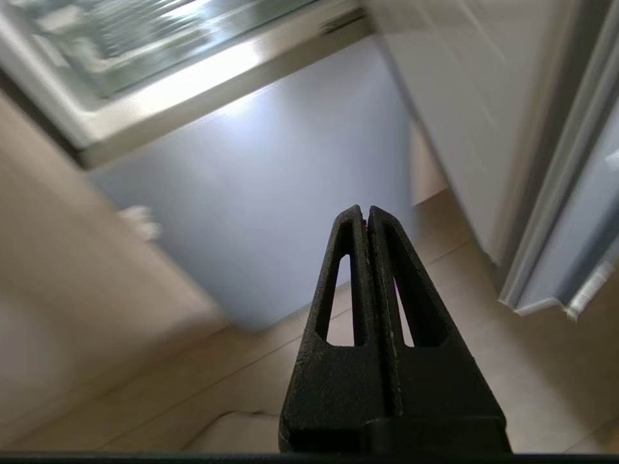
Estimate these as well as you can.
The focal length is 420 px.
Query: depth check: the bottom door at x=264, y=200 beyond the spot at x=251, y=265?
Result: no
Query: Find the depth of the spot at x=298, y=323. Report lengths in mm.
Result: approx. 1308 millimetres
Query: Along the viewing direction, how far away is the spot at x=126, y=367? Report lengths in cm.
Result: approx. 128.1 centimetres
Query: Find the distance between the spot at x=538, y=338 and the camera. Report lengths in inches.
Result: approx. 44.8 inches
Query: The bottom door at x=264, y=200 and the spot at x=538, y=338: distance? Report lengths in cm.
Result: approx. 86.4 centimetres
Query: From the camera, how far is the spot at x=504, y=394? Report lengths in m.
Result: approx. 1.087 metres
